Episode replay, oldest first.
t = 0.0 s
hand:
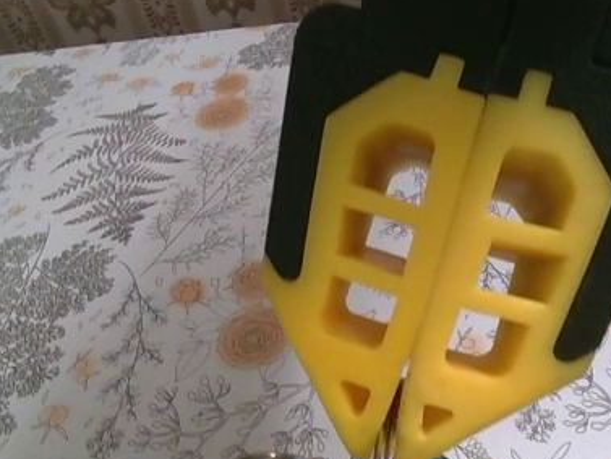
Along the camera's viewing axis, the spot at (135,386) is 32.5 centimetres out.
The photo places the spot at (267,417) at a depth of 29.7 centimetres.
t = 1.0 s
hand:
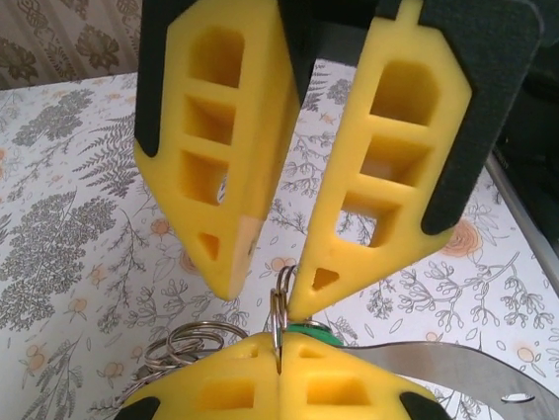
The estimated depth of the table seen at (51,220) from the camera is 37.3 centimetres.
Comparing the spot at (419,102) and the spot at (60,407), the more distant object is the spot at (60,407).
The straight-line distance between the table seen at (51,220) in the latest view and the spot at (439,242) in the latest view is 39.4 centimetres.
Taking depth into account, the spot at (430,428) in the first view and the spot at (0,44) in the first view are 71.0 centimetres apart.
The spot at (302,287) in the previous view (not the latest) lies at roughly 9.8 centimetres from the camera.
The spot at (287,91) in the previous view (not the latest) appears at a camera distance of 9.0 centimetres.
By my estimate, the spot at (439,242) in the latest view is 7.2 centimetres from the camera.
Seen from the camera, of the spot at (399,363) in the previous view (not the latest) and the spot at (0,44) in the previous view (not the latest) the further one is the spot at (0,44) in the previous view (not the latest).
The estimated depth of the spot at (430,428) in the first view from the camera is 9.9 centimetres.
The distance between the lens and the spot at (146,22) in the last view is 7.2 centimetres.
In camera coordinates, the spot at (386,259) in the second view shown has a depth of 7.5 centimetres.
